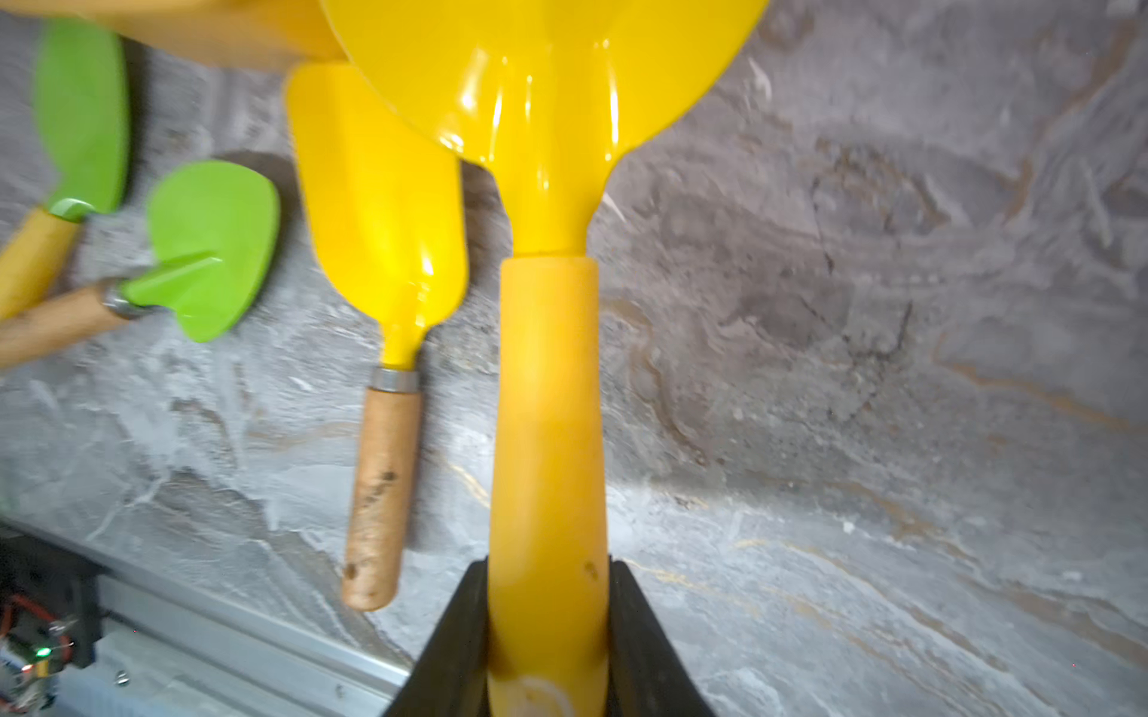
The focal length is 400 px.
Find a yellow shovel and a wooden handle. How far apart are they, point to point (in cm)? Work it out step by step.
Yellow shovel: pixel (380, 183), depth ≈ 15.7 cm
Wooden handle: pixel (392, 411), depth ≈ 15.6 cm
Offset in the image plane ≈ 8.4 cm
Depth offset = 15.7 − 15.6 = 0.1 cm
Straight-line distance = √(offset in the image plane² + depth offset²) = √(8.4² + 0.1²) = 8.4 cm
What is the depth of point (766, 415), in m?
0.13
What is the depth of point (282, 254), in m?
0.19
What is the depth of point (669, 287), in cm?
13.8
